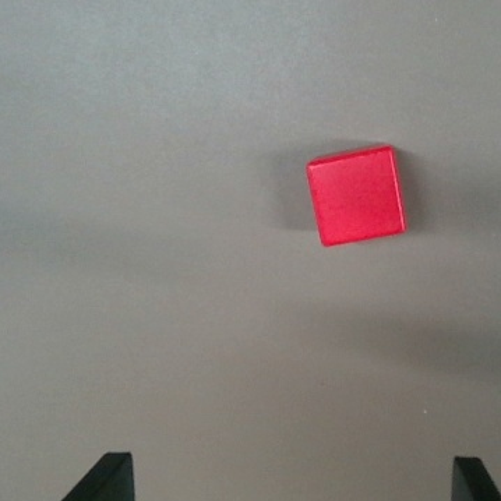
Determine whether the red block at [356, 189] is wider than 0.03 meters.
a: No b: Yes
b
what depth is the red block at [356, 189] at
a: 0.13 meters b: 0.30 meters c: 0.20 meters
b
